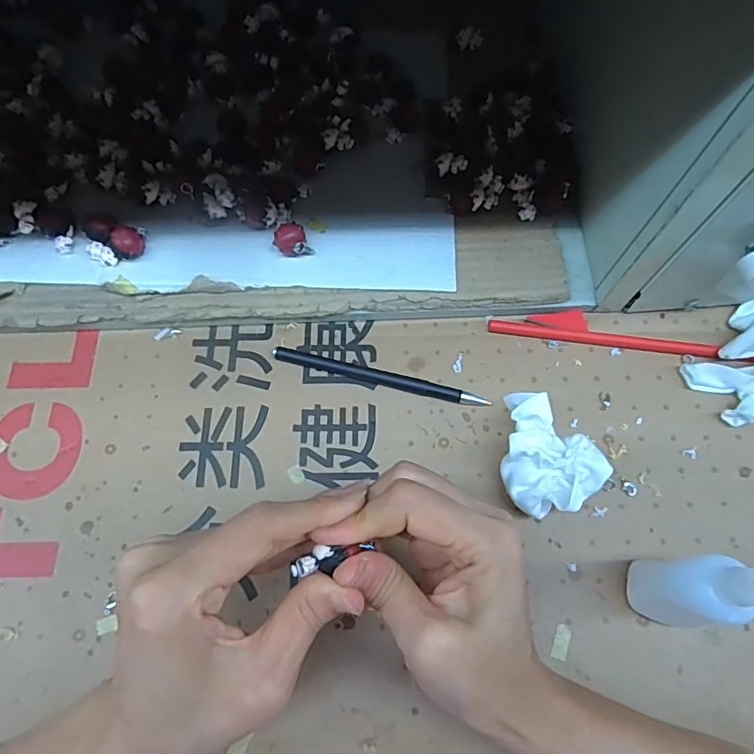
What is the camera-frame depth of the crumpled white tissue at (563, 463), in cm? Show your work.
Edges: (541, 392), (541, 519)
Actual size parallel to the image plane ≈ 7.2 cm
Size in the image = 519 − 392 = 127 px
Focal length ≈ 520 px
Depth = focal length × actual size / size in the image = 520 × 7.2 / 127 = 29.5 cm
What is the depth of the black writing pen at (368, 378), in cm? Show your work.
Edges: (272, 353), (492, 404)
Actual size parallel to the image plane ≈ 14.1 cm
Size in the image = √((492 − 272)² + (404 − 353)²) = 226 px
Depth = focal length × actual size / size in the image = 520 × 14.1 / 226 = 32.4 cm
